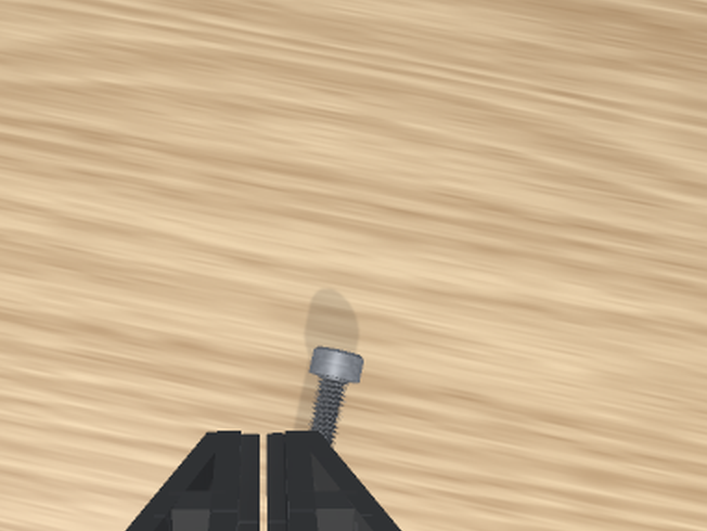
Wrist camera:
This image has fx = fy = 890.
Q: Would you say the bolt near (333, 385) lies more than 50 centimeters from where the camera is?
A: no
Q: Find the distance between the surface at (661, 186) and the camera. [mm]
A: 232 millimeters
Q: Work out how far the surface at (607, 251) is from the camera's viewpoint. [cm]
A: 22.8 centimeters
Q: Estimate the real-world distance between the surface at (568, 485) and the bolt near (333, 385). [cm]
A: 6.2 centimeters
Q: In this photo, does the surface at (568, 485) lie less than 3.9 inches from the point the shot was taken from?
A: no
